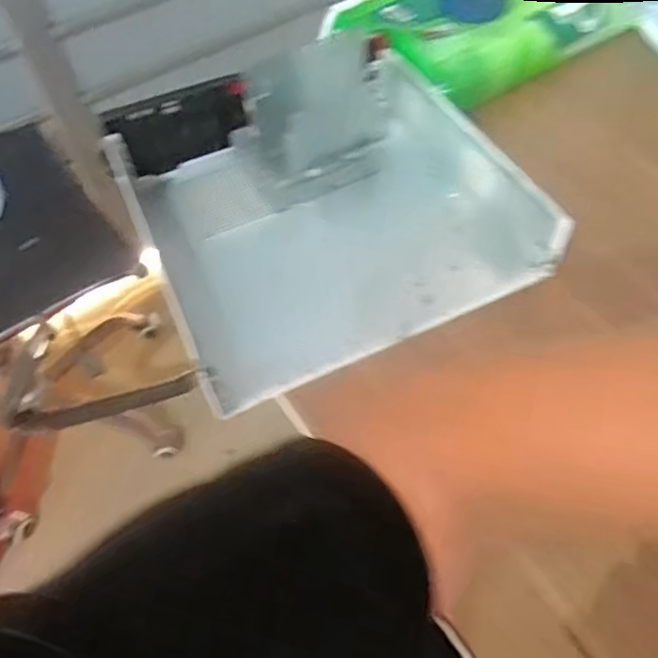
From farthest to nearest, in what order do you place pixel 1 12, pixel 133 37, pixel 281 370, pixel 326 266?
pixel 133 37
pixel 1 12
pixel 326 266
pixel 281 370

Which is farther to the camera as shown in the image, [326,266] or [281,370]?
[326,266]

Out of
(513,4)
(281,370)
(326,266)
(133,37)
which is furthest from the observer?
(133,37)

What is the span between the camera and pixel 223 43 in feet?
4.34

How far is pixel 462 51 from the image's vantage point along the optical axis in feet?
2.12

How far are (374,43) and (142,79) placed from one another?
796mm

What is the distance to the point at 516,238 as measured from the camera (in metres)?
0.56

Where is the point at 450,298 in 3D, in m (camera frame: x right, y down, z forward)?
(0.111, -0.028, 0.526)

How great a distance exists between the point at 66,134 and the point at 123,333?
0.44 m

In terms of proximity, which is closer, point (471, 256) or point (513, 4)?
point (471, 256)

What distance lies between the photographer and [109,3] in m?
1.14

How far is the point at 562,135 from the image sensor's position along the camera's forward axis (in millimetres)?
662

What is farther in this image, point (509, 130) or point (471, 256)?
point (509, 130)

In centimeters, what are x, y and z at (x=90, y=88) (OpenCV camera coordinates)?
(-49.0, -49.4, 118.9)

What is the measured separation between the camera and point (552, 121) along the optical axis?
67.9 centimetres

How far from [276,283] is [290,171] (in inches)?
4.74

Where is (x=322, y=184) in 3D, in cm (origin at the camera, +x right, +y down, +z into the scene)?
(-0.6, -15.2, 60.9)

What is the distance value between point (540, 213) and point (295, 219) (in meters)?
0.23

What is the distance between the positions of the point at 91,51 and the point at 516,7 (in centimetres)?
86.5

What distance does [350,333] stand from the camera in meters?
0.51

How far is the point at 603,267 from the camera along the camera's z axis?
52.6 cm

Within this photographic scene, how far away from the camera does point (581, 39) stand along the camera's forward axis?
69.0 centimetres

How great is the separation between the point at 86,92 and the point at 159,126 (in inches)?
27.93
